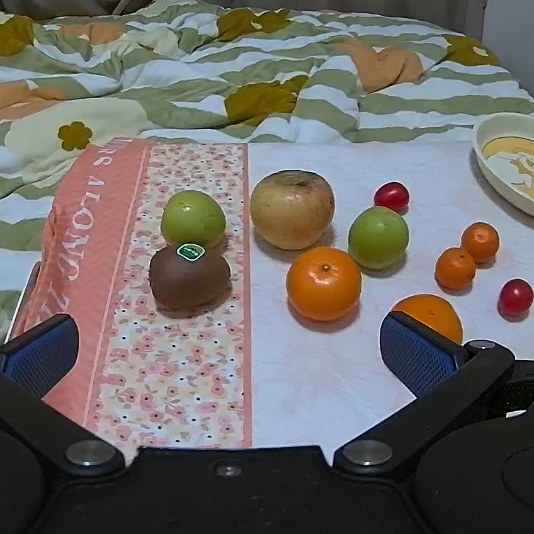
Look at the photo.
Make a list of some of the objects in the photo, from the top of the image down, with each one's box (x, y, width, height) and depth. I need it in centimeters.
1. red cherry tomato: [373, 181, 37, 31], 43.6 cm
2. green apple: [161, 190, 65, 57], 38.9 cm
3. green apple: [348, 206, 61, 64], 37.4 cm
4. orange fruit: [461, 222, 38, 41], 38.0 cm
5. brown kiwi: [149, 244, 82, 65], 35.3 cm
6. orange fruit: [286, 246, 76, 75], 33.8 cm
7. orange fruit: [435, 247, 41, 43], 36.1 cm
8. red cherry tomato: [497, 279, 37, 38], 33.8 cm
9. orange fruit: [392, 293, 71, 52], 30.2 cm

